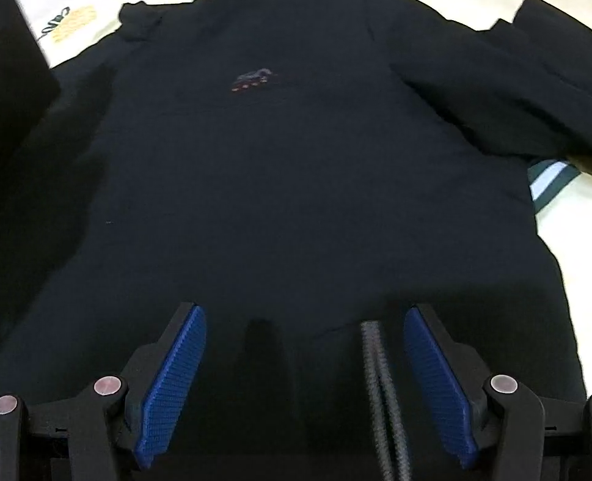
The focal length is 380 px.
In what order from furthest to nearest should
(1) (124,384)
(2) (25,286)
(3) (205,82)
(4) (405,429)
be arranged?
1. (3) (205,82)
2. (2) (25,286)
3. (4) (405,429)
4. (1) (124,384)

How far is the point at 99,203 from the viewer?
0.237m

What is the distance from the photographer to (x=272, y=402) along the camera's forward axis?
14.4cm

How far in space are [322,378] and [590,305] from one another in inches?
5.62

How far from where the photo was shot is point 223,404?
14.8 centimetres

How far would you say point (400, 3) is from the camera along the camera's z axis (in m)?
0.280

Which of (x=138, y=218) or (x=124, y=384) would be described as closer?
(x=124, y=384)

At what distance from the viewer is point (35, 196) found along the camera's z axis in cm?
26.0

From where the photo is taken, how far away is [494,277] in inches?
5.89

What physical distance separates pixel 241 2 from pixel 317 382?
35.4cm

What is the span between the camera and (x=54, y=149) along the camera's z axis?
11.30 inches

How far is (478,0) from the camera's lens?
1.070ft

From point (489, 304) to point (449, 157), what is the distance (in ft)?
0.284

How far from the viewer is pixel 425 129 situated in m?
0.204

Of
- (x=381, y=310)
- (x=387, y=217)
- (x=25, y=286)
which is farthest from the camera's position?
(x=25, y=286)

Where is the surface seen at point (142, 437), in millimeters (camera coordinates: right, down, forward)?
(-31, 40, 64)

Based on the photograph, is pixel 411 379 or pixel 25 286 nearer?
pixel 411 379

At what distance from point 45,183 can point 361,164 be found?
256 millimetres

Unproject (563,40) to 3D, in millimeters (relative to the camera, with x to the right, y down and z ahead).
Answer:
(187, -136, 185)

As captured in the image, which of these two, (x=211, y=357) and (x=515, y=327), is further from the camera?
(x=211, y=357)

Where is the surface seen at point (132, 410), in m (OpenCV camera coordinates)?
(-0.034, 0.036, 0.068)

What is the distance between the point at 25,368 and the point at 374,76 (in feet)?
0.964

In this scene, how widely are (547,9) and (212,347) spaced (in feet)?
1.080
